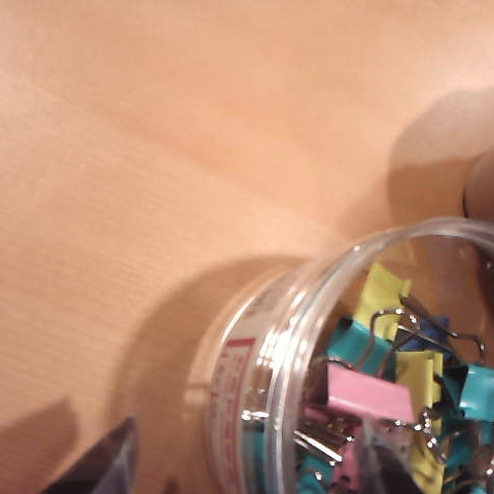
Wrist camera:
Q1. Measure the sideways offset of the clips near (396, 386) from the jaws. Use meters.
A1. For the clips near (396, 386): 0.037 metres right.

Q2. Could you estimate how far the clips near (396, 386) is from the camera, in meters?
A2. That's 0.126 metres.

